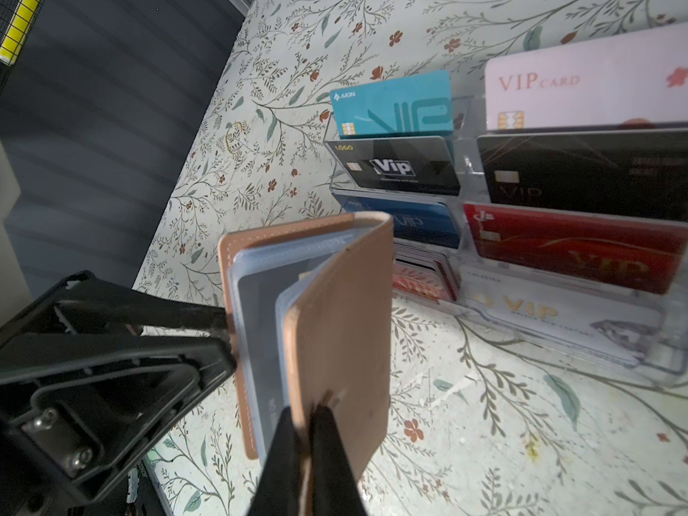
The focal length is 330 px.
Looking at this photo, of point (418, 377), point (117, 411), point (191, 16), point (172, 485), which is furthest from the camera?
point (191, 16)

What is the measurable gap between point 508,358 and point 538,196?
3.97 inches

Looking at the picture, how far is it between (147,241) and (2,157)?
0.60m

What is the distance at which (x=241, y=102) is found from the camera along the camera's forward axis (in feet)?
1.72

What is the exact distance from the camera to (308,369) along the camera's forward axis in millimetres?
80

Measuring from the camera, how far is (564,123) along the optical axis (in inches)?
6.22

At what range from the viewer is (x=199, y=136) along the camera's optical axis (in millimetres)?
582

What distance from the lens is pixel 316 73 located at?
0.42 m

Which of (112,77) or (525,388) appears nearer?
(525,388)

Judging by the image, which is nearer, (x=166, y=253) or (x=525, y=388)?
(x=525, y=388)

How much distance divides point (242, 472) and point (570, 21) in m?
0.46

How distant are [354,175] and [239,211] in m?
0.24

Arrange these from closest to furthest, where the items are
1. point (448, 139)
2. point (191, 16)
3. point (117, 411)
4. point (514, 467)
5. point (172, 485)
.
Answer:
point (117, 411) < point (448, 139) < point (514, 467) < point (172, 485) < point (191, 16)

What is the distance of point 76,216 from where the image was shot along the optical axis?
0.53 m

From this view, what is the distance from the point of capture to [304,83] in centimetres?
43.4

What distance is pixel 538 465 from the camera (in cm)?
20.7

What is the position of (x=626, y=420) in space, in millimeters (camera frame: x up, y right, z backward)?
(-79, 146, -192)

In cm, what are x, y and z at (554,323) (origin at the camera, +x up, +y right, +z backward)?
(-3.4, 11.6, -19.9)

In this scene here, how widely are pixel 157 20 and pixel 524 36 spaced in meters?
0.60

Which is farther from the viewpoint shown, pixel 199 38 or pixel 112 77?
pixel 199 38

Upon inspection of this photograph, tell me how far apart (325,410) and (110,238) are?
665mm

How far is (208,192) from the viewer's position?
20.07 inches

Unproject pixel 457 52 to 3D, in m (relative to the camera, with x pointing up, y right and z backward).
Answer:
(0.180, 0.103, -0.307)
